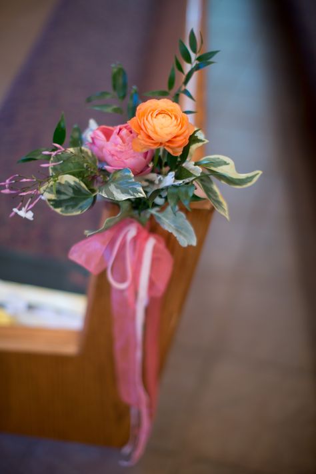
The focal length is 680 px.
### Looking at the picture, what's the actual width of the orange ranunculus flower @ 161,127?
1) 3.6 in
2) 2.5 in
2

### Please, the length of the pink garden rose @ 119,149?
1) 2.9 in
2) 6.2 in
1

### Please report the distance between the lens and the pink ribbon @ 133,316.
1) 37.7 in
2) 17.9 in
1

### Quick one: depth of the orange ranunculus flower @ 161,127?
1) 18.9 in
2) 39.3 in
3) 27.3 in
3

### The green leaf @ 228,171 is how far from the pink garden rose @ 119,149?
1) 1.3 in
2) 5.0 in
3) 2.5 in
2

